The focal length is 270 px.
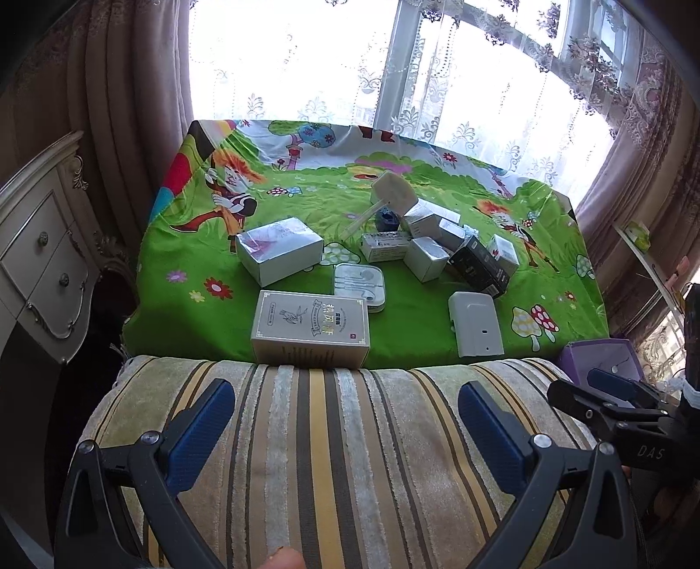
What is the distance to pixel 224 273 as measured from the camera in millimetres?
299

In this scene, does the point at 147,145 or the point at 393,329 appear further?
the point at 147,145

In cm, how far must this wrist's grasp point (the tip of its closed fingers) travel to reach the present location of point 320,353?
8.7

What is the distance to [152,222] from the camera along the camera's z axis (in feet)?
0.859

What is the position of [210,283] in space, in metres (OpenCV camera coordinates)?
(-0.151, -0.022, 0.277)

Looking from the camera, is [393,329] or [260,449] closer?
[260,449]

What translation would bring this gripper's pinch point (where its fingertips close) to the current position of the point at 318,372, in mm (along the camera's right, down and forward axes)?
(-20, 17, 67)

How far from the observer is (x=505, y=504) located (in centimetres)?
10.3

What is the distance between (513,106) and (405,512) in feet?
3.383

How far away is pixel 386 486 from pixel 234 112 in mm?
830

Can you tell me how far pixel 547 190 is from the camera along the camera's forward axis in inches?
20.68

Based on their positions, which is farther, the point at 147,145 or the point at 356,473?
the point at 147,145

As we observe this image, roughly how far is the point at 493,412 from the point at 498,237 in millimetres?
393

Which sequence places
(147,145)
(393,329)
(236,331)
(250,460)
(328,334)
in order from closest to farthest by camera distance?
(250,460)
(328,334)
(236,331)
(393,329)
(147,145)

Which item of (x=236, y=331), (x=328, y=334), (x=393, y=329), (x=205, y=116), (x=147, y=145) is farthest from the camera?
(x=205, y=116)

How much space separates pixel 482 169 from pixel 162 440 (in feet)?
2.946

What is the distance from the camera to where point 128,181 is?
16.84 inches

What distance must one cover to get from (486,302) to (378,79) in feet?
2.322

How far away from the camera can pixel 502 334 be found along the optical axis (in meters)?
0.307

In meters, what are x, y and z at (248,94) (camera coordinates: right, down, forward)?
(-0.263, -0.567, 0.537)

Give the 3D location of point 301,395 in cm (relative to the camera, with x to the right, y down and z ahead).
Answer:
(-2.8, 6.0, 16.7)

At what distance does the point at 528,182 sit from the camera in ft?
1.929

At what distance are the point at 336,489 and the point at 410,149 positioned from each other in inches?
30.02

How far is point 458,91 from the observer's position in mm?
570

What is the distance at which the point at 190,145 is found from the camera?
31.7 cm

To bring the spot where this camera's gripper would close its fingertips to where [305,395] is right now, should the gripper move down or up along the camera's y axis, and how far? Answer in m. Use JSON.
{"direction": "down", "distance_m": 0.026}

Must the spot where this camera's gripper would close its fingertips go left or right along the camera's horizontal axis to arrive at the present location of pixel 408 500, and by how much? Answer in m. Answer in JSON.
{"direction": "right", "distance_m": 0.033}
